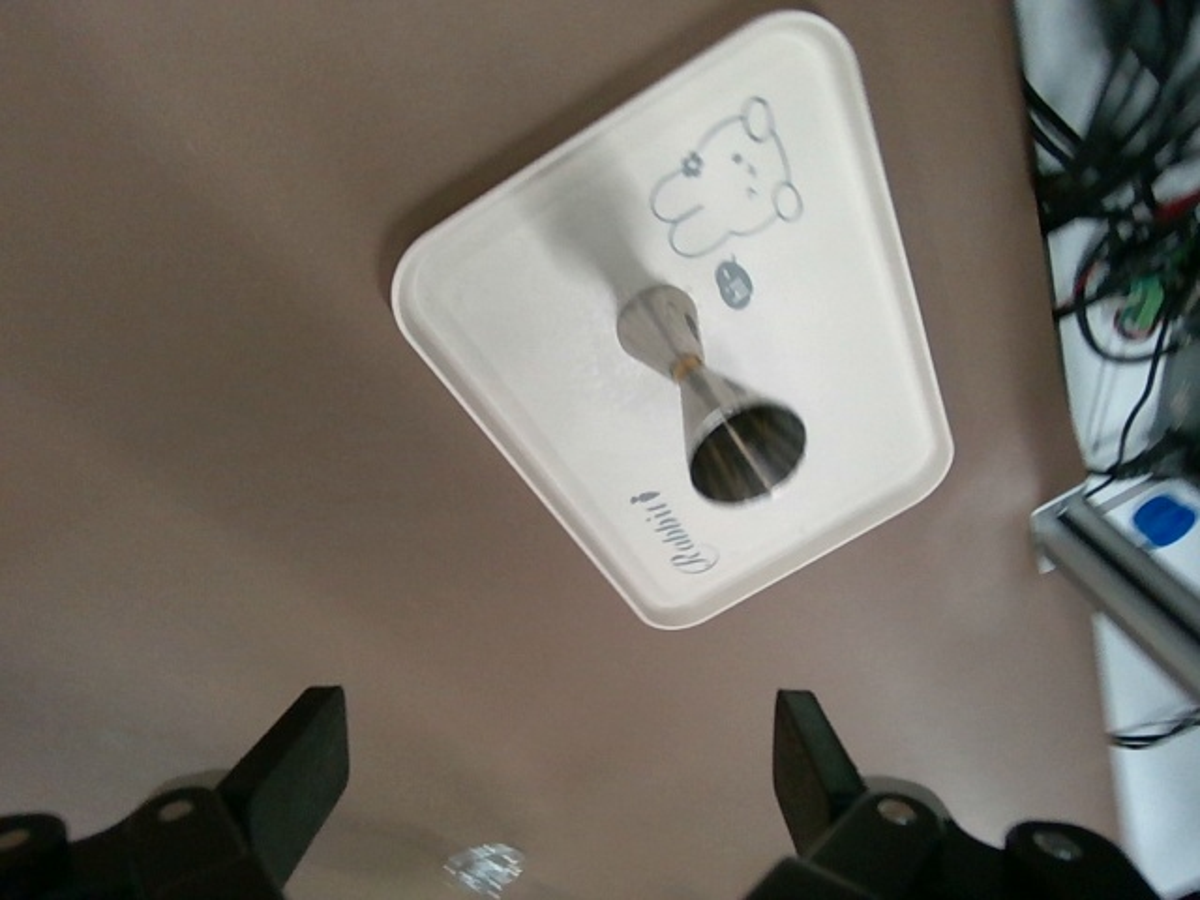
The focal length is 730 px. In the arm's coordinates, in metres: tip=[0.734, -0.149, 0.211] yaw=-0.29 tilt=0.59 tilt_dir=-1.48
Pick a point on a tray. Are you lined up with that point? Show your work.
Tray: at (505, 284)
Spot straight below the gripper: (466, 329)
Error right in the image ≈ 0.020 m
Error up in the image ≈ 0.020 m
Image right, in the arm's axes = (cos(yaw), sin(yaw)) = (cos(-0.29), sin(-0.29)) = (0.958, -0.286)
Image up, in the arm's axes = (-sin(yaw), cos(yaw)) = (0.286, 0.958)
Move = error right × image right + error up × image up = 0.020 × (0.958, -0.286) + 0.020 × (0.286, 0.958) = (0.025, 0.013) m
New position = tip + move = (0.734, -0.149) + (0.025, 0.013) = (0.759, -0.136) m
Distance to move = √(0.025² + 0.013²) = 0.028 m
Lined up (within 0.02 m)? 0.028 ≥ 0.02, so no
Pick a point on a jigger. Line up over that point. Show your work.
Jigger: at (705, 385)
Spot straight below the gripper: (466, 329)
Error right in the image ≈ 0.086 m
Error up in the image ≈ 0.001 m
Image right, in the arm's axes = (cos(yaw), sin(yaw)) = (cos(-0.29), sin(-0.29)) = (0.958, -0.286)
Image up, in the arm's axes = (-sin(yaw), cos(yaw)) = (0.286, 0.958)
Move = error right × image right + error up × image up = 0.086 × (0.958, -0.286) + 0.001 × (0.286, 0.958) = (0.083, -0.024) m
New position = tip + move = (0.734, -0.149) + (0.083, -0.024) = (0.817, -0.173) m
Distance to move = √(0.083² + (-0.024)²) = 0.086 m
Lined up before moving (within 0.02 m)? 0.086 ≥ 0.02, so no
